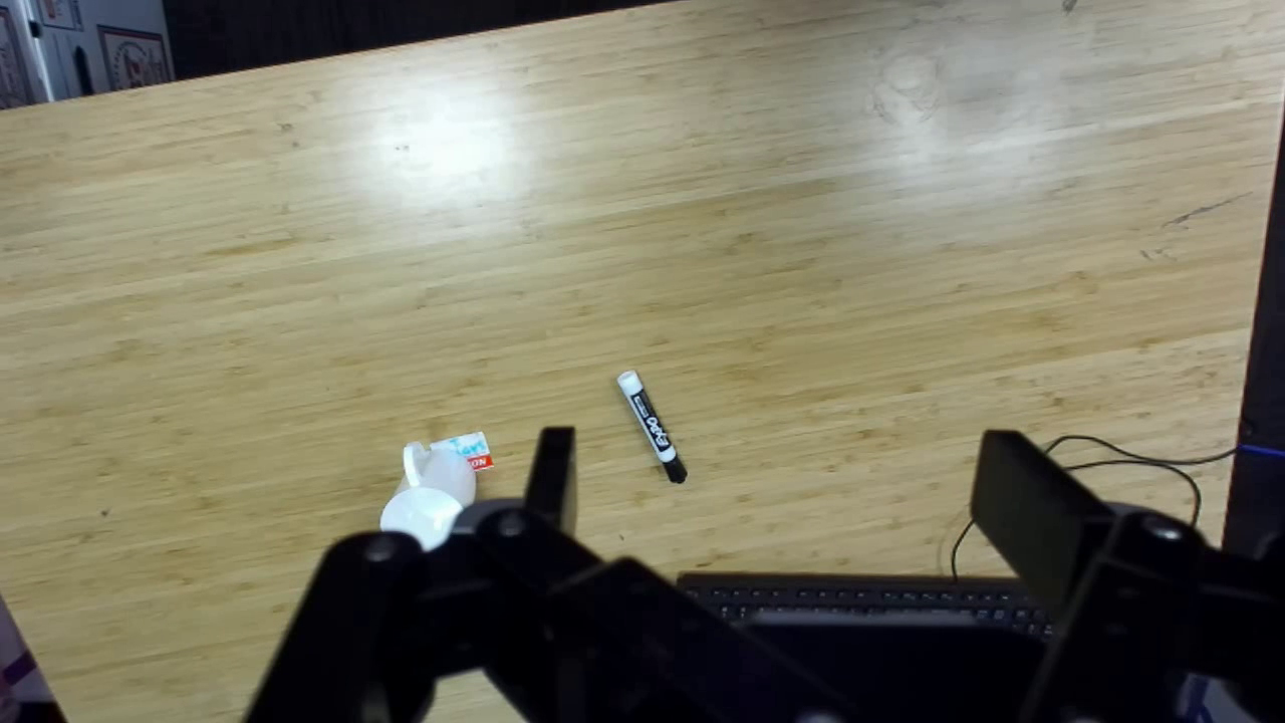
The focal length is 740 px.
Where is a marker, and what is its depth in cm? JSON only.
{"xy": [630, 385], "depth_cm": 65.1}
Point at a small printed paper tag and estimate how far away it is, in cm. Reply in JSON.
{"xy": [470, 445], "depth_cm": 68.2}
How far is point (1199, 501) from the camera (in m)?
0.761
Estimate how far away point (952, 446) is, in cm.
72.0
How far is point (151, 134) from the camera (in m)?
0.573
